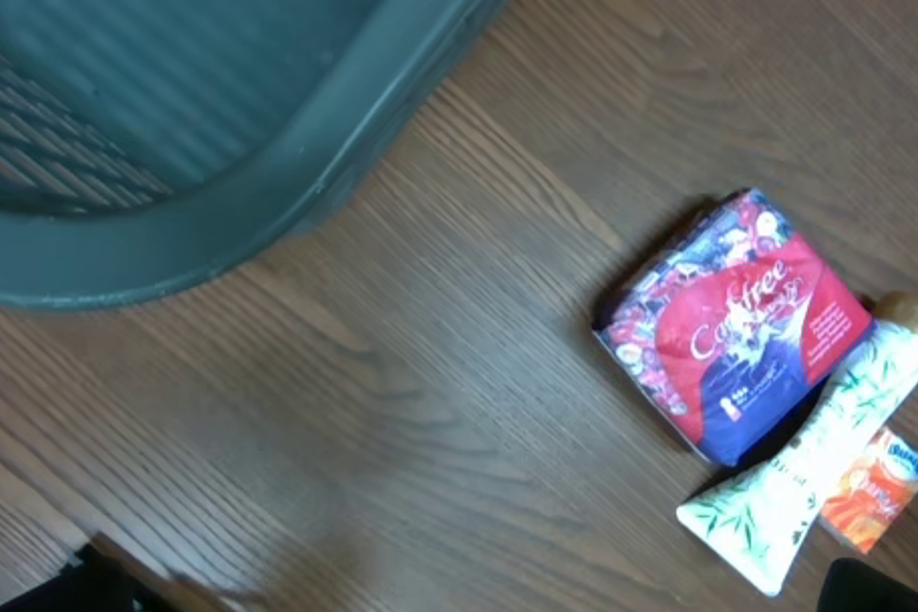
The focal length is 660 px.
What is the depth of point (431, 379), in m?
0.418
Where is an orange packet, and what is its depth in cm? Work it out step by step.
Pixel: (888, 474)
Opposite edges: (836, 537), (909, 448)
Size in the image = √((909 − 836)² + (537 − 448)²) = 115 px
Physical size ≈ 7.5 cm
Distance from the camera = focal length × physical size ÷ size in the image = 660 × 7.5 ÷ 115 = 43.0 cm
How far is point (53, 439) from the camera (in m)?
0.393
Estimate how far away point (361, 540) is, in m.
0.418
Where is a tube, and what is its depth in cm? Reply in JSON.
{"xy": [753, 514], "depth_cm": 40.2}
